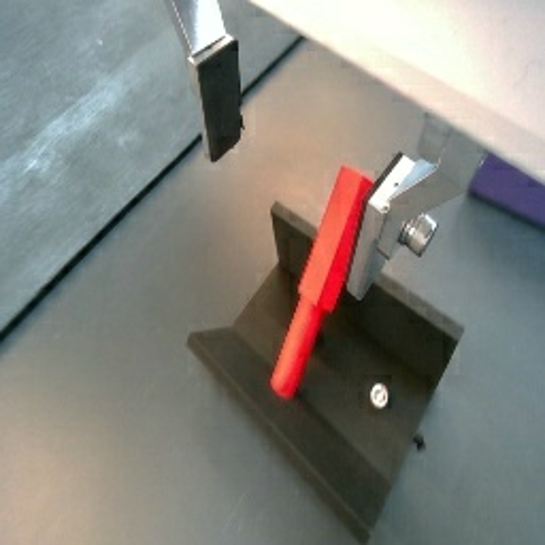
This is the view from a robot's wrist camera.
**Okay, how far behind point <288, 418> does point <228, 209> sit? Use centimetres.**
Estimated 11.5 centimetres.

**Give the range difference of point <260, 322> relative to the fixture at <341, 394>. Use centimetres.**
The gap is 3.1 centimetres.

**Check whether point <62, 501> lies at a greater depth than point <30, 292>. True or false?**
false

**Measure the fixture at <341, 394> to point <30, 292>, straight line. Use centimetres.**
~25.0 centimetres

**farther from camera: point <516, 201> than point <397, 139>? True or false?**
false

